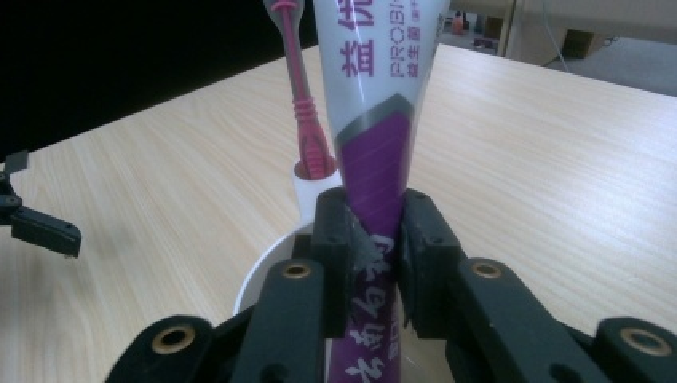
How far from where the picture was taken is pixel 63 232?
22.2 cm

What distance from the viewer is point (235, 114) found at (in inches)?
16.17

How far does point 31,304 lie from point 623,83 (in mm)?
2222

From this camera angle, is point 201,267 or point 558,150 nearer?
point 201,267

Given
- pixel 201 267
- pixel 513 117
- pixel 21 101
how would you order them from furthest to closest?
pixel 21 101 → pixel 513 117 → pixel 201 267

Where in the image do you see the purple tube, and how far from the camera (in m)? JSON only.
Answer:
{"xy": [376, 150], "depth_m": 0.080}

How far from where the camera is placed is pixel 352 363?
0.280ft

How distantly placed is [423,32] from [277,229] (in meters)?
0.21

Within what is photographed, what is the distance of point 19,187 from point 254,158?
24.0 cm

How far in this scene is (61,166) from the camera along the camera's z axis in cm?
36.5

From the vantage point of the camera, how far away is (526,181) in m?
0.28

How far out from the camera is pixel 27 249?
27.7cm

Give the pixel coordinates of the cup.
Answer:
(259,276)

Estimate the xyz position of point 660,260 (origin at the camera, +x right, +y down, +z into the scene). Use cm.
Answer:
(19.8, 4.3, 21.2)

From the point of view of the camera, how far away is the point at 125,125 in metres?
0.42

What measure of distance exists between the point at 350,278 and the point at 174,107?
43.8 cm

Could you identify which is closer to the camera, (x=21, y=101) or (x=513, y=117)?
(x=513, y=117)

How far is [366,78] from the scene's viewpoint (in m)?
0.08

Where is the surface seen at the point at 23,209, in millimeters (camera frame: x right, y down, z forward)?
(-200, 12, 219)
